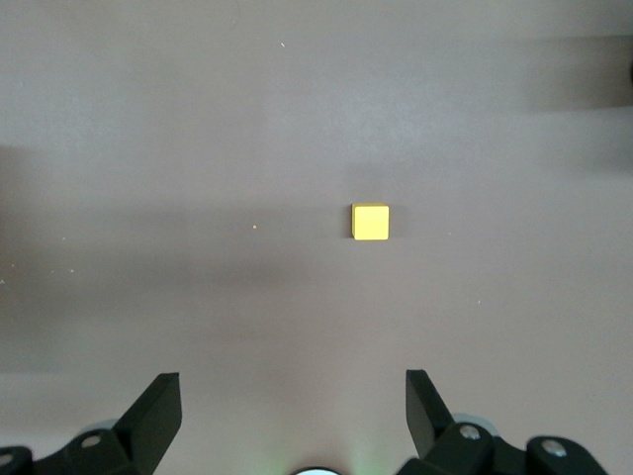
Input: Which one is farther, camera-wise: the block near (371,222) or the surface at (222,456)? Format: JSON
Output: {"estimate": "surface at (222,456)"}
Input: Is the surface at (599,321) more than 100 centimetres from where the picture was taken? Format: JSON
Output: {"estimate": false}
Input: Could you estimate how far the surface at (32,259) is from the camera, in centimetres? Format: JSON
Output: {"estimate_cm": 63.1}
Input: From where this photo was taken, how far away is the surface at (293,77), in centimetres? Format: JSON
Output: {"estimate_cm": 56.4}
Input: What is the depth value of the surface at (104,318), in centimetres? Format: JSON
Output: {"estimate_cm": 65.2}
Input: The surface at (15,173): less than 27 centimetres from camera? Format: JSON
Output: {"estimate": false}
